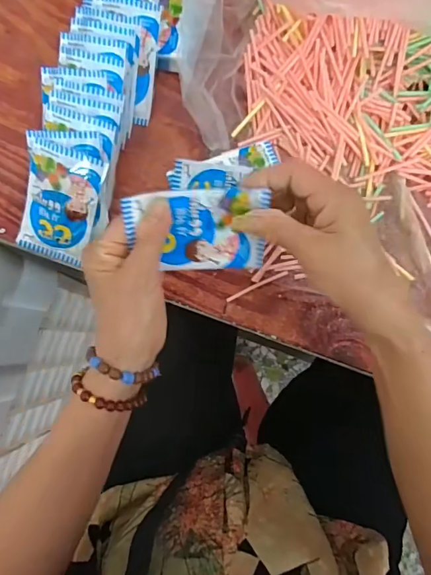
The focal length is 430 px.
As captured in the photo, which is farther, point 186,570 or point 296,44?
point 296,44

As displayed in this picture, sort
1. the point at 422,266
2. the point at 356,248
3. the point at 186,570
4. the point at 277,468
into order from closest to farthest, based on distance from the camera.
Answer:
the point at 356,248, the point at 186,570, the point at 422,266, the point at 277,468

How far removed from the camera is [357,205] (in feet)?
0.93

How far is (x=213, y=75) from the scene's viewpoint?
16.08 inches

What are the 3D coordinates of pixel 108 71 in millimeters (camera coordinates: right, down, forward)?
(-96, -193, 385)

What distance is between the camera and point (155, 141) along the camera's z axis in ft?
1.40

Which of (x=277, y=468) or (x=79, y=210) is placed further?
(x=277, y=468)

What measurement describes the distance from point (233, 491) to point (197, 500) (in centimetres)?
3.5

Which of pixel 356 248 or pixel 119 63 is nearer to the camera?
pixel 356 248

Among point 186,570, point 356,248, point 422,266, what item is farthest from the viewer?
point 422,266

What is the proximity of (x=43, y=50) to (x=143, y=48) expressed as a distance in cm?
11.1

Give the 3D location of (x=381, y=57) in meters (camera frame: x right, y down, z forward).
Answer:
(0.157, -0.218, 0.409)

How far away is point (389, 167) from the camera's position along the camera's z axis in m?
0.41

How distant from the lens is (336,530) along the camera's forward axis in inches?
17.99

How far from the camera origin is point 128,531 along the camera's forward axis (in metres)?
0.40

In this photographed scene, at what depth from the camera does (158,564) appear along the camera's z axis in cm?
37.5

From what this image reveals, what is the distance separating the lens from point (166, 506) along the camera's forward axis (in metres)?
0.41

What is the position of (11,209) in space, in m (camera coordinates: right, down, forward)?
(-0.198, -0.076, 0.421)

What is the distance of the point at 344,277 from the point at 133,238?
14.7cm

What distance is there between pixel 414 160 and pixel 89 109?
304 mm

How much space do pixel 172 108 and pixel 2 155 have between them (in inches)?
6.82

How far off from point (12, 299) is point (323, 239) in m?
0.38

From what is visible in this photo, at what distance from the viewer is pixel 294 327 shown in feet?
1.34
